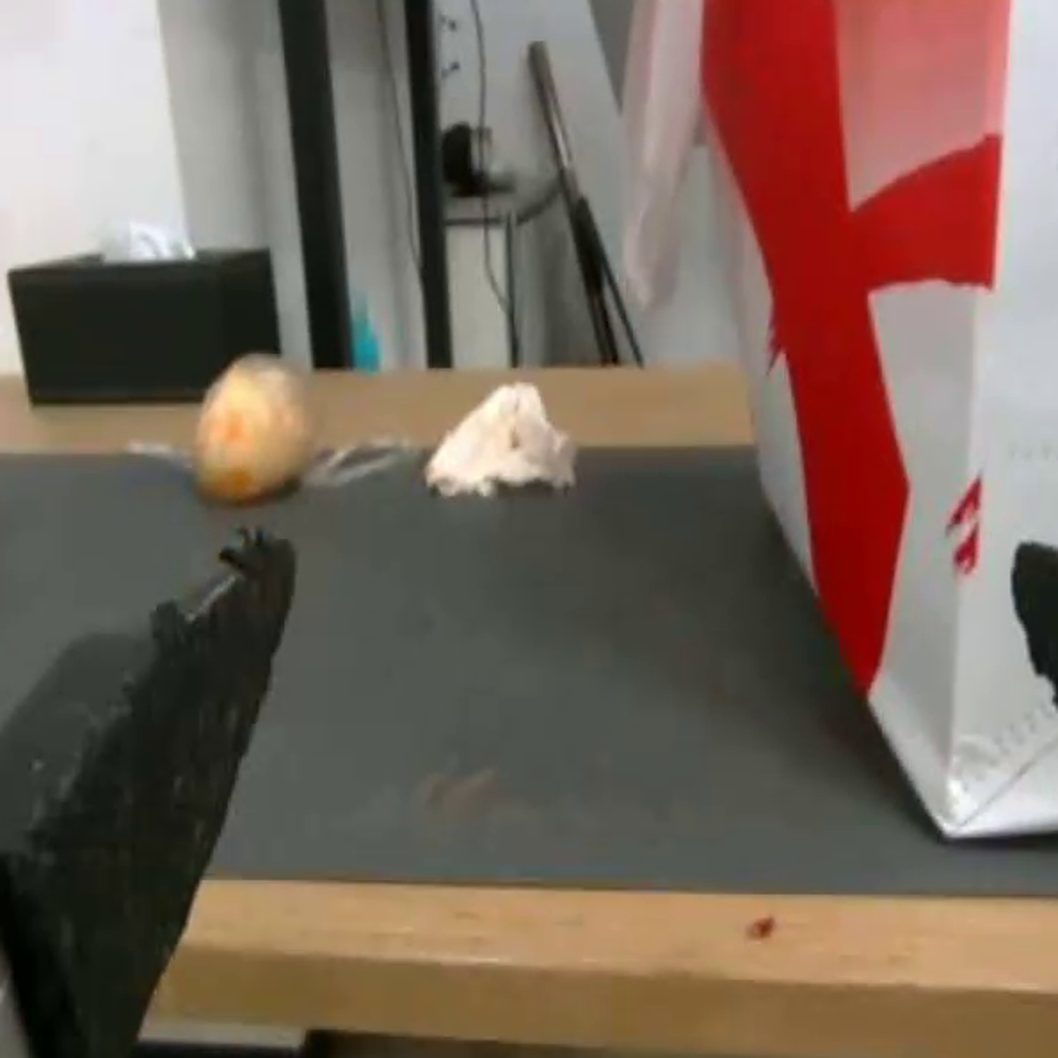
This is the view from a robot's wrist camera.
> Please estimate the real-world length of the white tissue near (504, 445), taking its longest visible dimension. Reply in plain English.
Maybe 85mm.
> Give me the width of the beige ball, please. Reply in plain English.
73mm wide.
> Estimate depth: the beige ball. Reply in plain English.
Estimated at 554mm.
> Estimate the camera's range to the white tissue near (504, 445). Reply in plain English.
594mm or so.
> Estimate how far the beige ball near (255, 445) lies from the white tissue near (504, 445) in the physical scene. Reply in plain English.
approx 161mm
